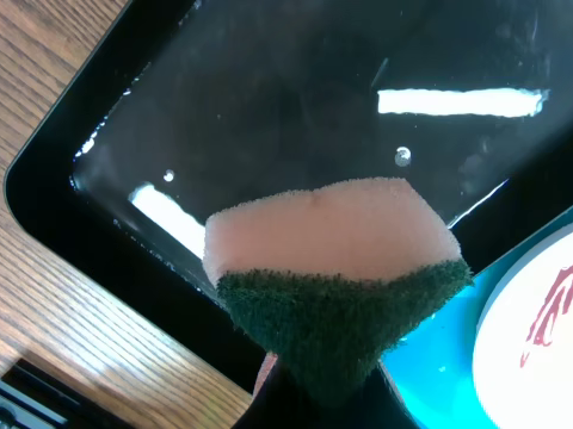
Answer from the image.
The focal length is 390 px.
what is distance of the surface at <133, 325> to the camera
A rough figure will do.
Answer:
27cm
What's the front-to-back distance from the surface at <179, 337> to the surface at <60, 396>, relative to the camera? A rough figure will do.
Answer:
7cm
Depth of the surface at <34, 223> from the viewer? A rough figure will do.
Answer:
20cm
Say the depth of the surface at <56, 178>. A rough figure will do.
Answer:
21cm
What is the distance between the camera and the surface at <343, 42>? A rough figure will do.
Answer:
18cm
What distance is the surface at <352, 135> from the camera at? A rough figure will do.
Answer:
20cm
